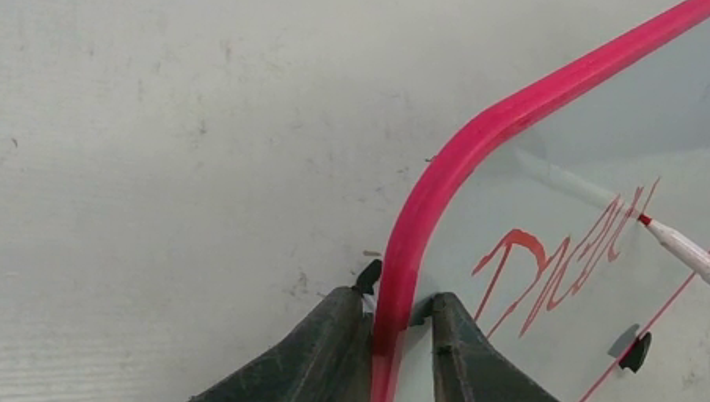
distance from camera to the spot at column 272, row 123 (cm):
42.8
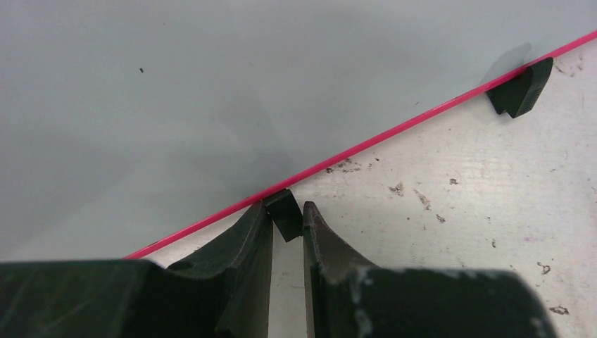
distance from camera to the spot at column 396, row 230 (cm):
16.7
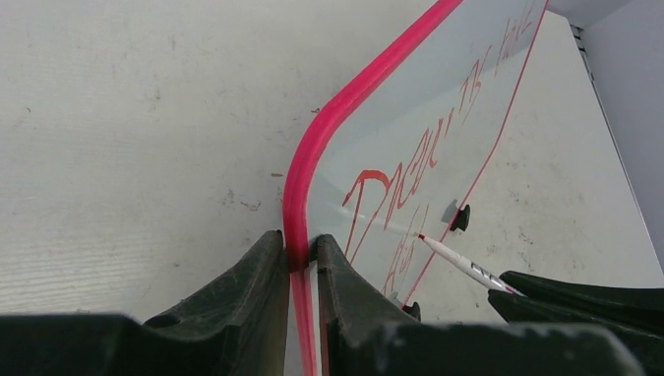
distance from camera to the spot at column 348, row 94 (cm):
12.3
